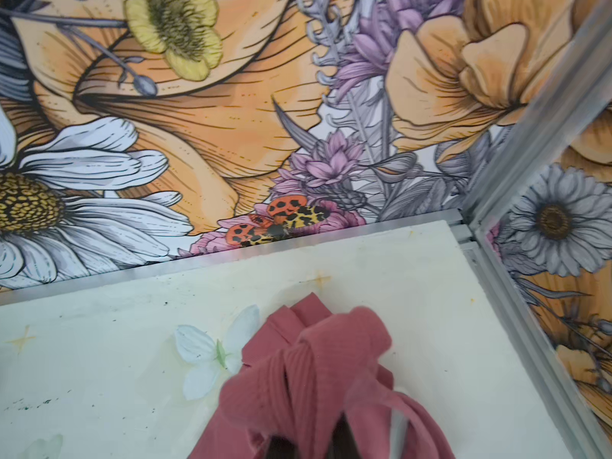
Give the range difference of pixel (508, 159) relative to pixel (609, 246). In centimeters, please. Roughly 6.8 centimetres.
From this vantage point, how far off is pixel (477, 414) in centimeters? The camera is 25.2 centimetres from pixel (477, 414).
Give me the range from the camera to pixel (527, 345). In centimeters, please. 29.9 centimetres, roughly.
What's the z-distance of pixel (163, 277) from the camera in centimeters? About 35.5 centimetres.
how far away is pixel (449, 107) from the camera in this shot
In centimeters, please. It's roughly 26.7 centimetres from the lens.
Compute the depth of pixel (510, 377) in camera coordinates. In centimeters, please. Roughly 26.7 centimetres.
